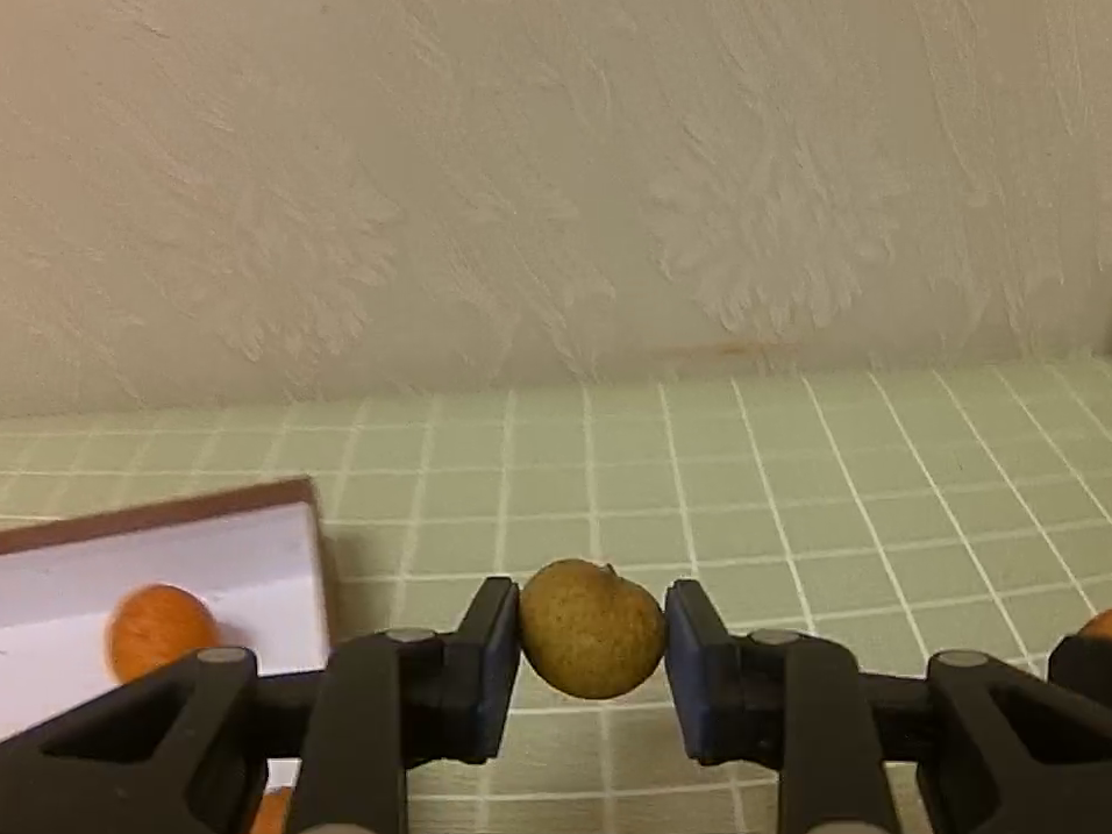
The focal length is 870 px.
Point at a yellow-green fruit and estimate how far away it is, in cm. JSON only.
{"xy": [593, 631], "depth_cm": 13.4}
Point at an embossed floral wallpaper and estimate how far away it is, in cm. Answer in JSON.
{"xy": [212, 0], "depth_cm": 36.2}
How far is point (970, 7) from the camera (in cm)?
38.2
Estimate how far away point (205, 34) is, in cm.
36.9
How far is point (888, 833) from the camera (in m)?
0.06
